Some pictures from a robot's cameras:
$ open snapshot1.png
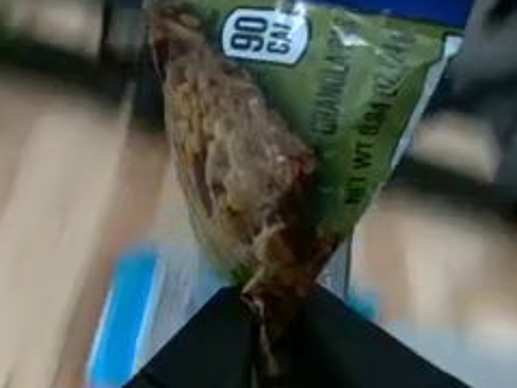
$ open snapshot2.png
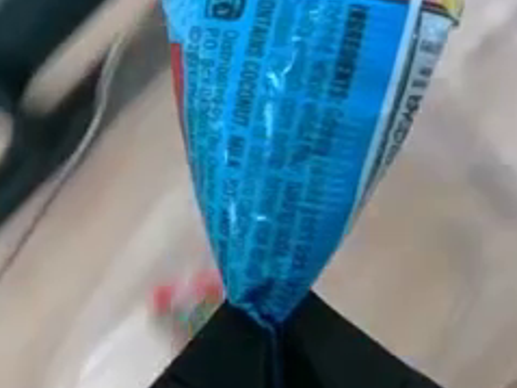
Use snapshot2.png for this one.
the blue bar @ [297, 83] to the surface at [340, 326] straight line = 3 centimeters
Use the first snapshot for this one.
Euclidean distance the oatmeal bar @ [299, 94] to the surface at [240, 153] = 1 centimeter
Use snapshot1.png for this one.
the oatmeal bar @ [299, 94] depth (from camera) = 10 centimeters
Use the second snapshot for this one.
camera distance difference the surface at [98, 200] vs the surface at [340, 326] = 26 centimeters
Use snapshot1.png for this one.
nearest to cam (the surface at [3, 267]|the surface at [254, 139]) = The surface at [254, 139]
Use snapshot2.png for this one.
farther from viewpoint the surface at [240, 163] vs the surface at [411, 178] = The surface at [411, 178]
